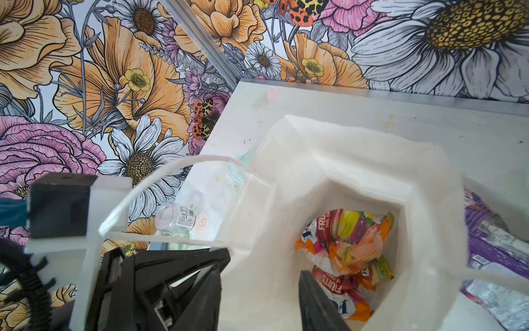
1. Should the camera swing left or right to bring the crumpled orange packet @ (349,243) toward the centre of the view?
Right
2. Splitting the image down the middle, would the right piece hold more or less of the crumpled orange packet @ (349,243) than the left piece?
More
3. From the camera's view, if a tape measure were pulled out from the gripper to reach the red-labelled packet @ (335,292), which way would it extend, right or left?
Right
